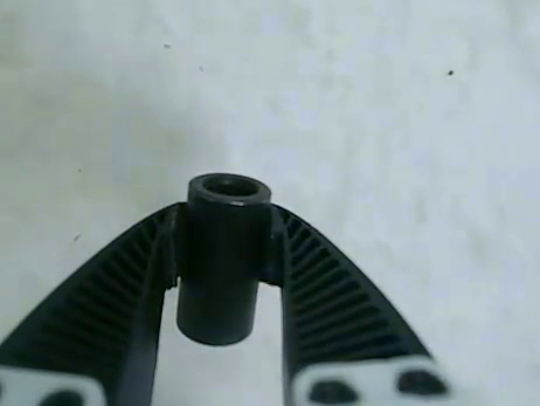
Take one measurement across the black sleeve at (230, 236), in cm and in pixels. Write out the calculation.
Real size ≈ 4.0 cm
Endpoints: (220, 345), (237, 175)
Size in pixels = √((237 − 220)² + (345 − 175)²) = 171 px
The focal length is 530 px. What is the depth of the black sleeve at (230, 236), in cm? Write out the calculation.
Depth = focal length × real size ÷ size in pixels = 530 × 4.0 ÷ 171 = 12.4 cm
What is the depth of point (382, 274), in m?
0.157
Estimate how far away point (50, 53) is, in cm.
14.3
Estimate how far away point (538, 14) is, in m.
0.137
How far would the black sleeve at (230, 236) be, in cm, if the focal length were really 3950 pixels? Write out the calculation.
Depth = focal length × real size ÷ size in pixels = 3950 × 4.0 ÷ 171 = 92.4 cm
